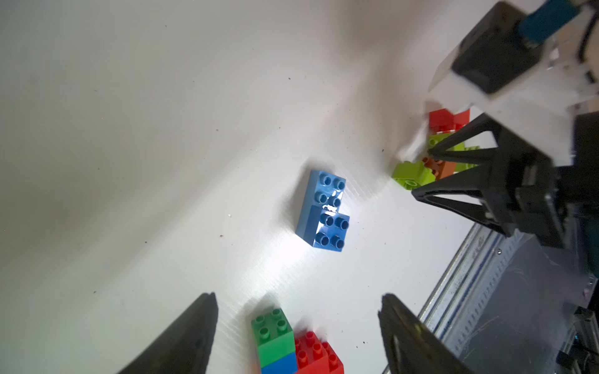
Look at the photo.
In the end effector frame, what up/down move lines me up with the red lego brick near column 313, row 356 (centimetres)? down 13.9 centimeters
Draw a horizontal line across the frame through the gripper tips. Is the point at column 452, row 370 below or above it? below
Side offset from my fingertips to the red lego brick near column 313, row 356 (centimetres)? right 1.4 centimeters
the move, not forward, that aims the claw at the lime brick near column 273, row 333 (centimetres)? left 2.2 centimeters, then down 10.1 centimeters
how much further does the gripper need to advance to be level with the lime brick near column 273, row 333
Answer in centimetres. roughly 4.6 centimeters
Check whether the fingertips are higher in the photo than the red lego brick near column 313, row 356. yes
